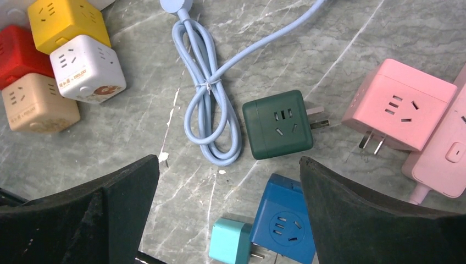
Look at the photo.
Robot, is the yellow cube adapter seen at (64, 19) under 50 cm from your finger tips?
Yes.
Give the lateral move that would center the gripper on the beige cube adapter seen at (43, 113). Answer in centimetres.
My estimate is 22.3 cm to the left.
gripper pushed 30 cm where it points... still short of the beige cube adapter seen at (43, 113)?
No.
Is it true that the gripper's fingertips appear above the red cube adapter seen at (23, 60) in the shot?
No.
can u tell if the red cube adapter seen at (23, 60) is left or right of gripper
The red cube adapter seen at (23, 60)? left.
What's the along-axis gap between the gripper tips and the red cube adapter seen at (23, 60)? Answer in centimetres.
15.9 cm more.
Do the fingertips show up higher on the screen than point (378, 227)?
Yes.
